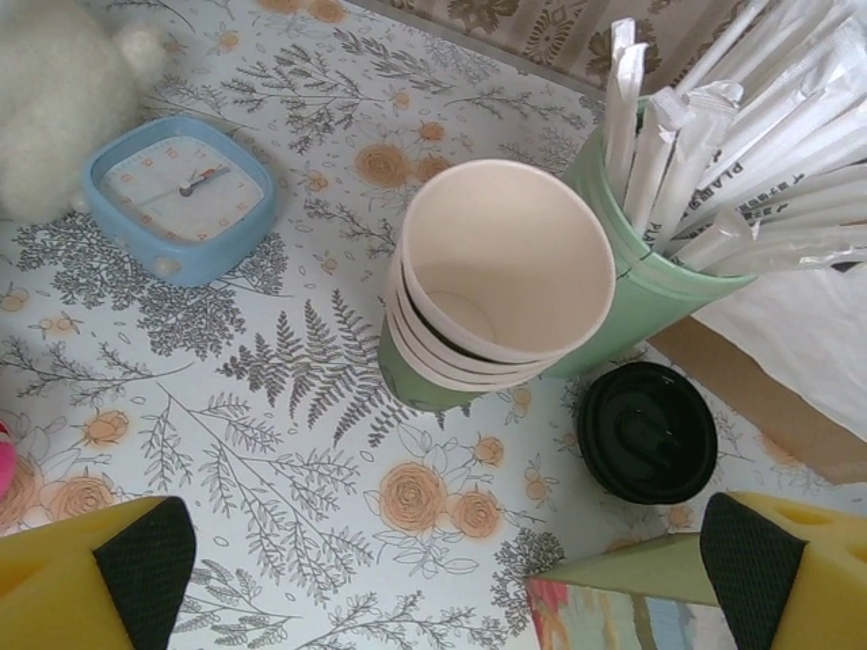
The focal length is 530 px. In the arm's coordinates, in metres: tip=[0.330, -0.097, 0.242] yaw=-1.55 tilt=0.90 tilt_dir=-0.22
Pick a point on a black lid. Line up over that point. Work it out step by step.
Black lid: pixel (645, 423)
Where the gripper would land: (332, 545)
Offset right in the picture ≈ 0.200 m
Offset up in the picture ≈ 0.073 m
Picture right, in the arm's axes = (cos(yaw), sin(yaw)) = (cos(-1.55), sin(-1.55)) = (0.021, -1.000)
Picture up, in the arm's axes = (-sin(yaw), cos(yaw)) = (1.000, 0.021)
Move = offset right * picture right + offset up * picture up = 0.200 * (0.021, -1.000) + 0.073 * (1.000, 0.021) = (0.077, -0.198) m
Goal = tip + move = (0.330, -0.097) + (0.077, -0.198) = (0.407, -0.295) m
Distance to move = sqrt(0.077^2 + (-0.198)^2) = 0.212 m
Lined up before the move (within 0.02 m)? 0.212 >= 0.02, so no
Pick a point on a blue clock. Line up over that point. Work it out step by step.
Blue clock: pixel (172, 192)
Where the gripper would land: (332, 545)
Offset right in the picture ≈ -0.110 m
Offset up in the picture ≈ 0.193 m
Picture right, in the arm's axes = (cos(yaw), sin(yaw)) = (cos(-1.55), sin(-1.55)) = (0.021, -1.000)
Picture up, in the arm's axes = (-sin(yaw), cos(yaw)) = (1.000, 0.021)
Move = offset right * picture right + offset up * picture up = -0.110 * (0.021, -1.000) + 0.193 * (1.000, 0.021) = (0.191, 0.114) m
Goal = tip + move = (0.330, -0.097) + (0.191, 0.114) = (0.521, 0.017) m
Distance to move = sqrt(0.191^2 + 0.114^2) = 0.222 m
Lined up before the move (within 0.02 m)? 0.222 >= 0.02, so no
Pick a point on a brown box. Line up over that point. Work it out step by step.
Brown box: pixel (817, 440)
Where the gripper would land: (332, 545)
Offset right in the picture ≈ 0.326 m
Offset up in the picture ≈ 0.063 m
Picture right, in the arm's axes = (cos(yaw), sin(yaw)) = (cos(-1.55), sin(-1.55)) = (0.021, -1.000)
Picture up, in the arm's axes = (-sin(yaw), cos(yaw)) = (1.000, 0.021)
Move = offset right * picture right + offset up * picture up = 0.326 * (0.021, -1.000) + 0.063 * (1.000, 0.021) = (0.070, -0.325) m
Goal = tip + move = (0.330, -0.097) + (0.070, -0.325) = (0.400, -0.422) m
Distance to move = sqrt(0.070^2 + (-0.325)^2) = 0.332 m
Lined up before the move (within 0.02 m)? 0.332 >= 0.02, so no
